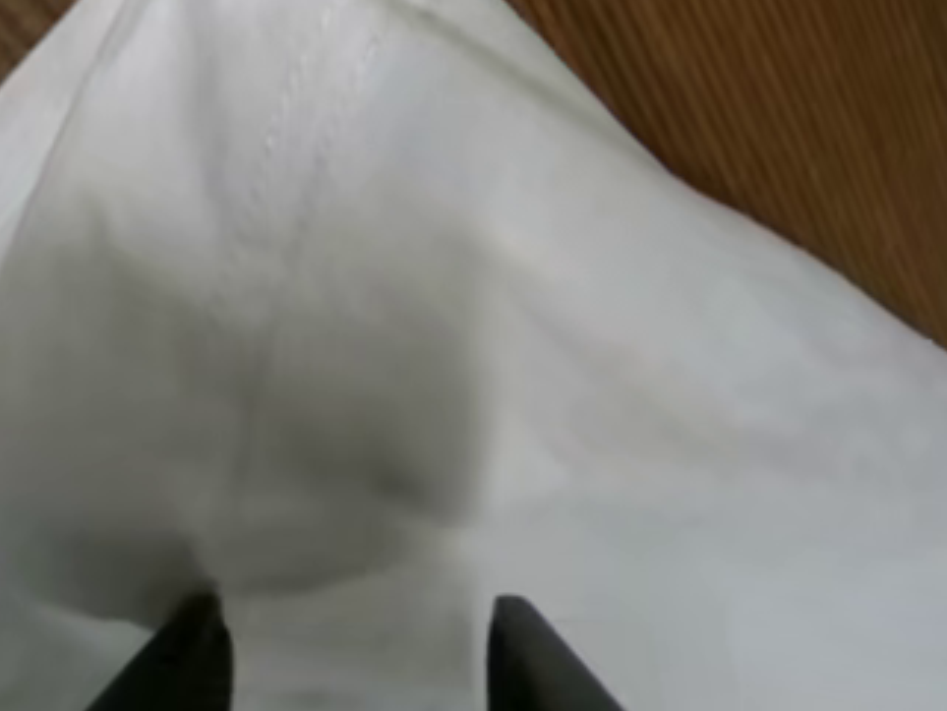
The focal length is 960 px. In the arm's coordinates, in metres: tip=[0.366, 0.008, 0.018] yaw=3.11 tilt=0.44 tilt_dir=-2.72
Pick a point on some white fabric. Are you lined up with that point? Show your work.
White fabric: pixel (296, 331)
Going straight down, the gripper lands at: (270, 516)
Error right in the image: about 0.003 m
Error up in the image: about 0.024 m
Image right, in the arm's axes = (cos(yaw), sin(yaw)) = (cos(3.11), sin(3.11)) = (-1.000, 0.032)
Image up, in the arm's axes = (-sin(yaw), cos(yaw)) = (-0.032, -1.000)
Move = error right * image right + error up * image up = 0.003 * (-1.000, 0.032) + 0.024 * (-0.032, -1.000) = (-0.004, -0.024) m
Goal = tip + move = (0.366, 0.008) + (-0.004, -0.024) = (0.362, -0.016) m
Length of the move = sqrt((-0.004)^2 + (-0.024)^2) = 0.024 m
Lined up (within 0.02 m)? 0.024 >= 0.02, so no
